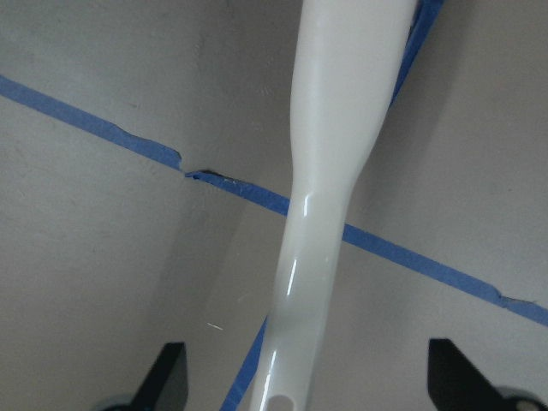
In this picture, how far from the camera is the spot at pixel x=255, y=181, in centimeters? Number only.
21.3
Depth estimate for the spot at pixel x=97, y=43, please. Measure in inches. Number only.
7.8
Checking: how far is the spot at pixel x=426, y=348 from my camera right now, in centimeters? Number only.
23.6
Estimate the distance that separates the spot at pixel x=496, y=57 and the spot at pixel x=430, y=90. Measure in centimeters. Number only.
3.2
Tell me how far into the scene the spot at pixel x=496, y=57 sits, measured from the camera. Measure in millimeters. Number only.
183
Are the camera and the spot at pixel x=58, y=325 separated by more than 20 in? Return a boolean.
false
